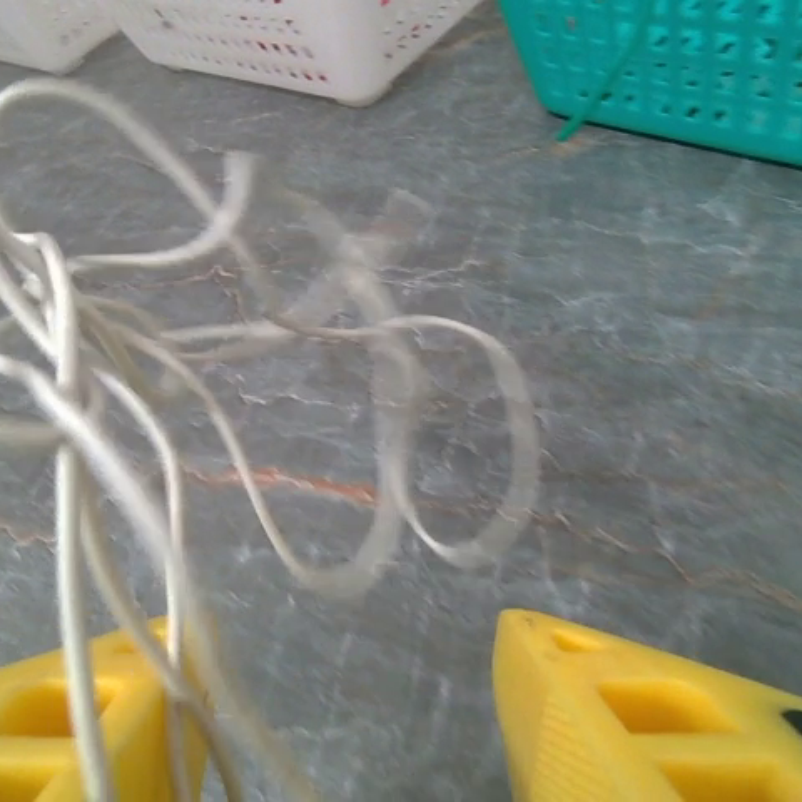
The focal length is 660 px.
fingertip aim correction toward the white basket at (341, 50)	6 mm to the left, 84 mm up.
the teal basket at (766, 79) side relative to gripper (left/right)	Right.
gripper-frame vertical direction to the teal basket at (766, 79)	Up.
